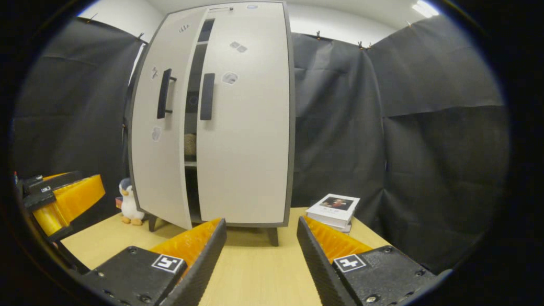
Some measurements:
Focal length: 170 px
Input: Judging from the image, how far is the brownish shoe near (191, 145) from the spot at pixel (211, 87)? No need to be exact.
Output: 0.18 metres
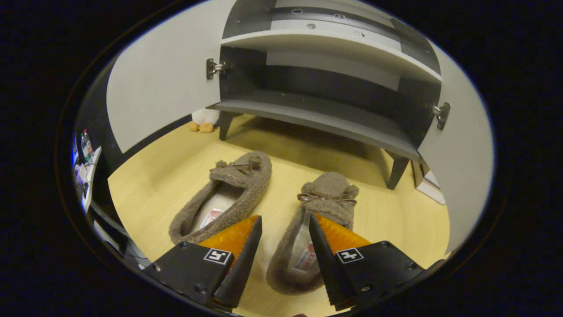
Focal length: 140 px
Input: Judging from the image, how far is the small plush toy near (205, 119) from the open shoe cabinet near (316, 114)? No need to be exact.
Output: 0.36 metres
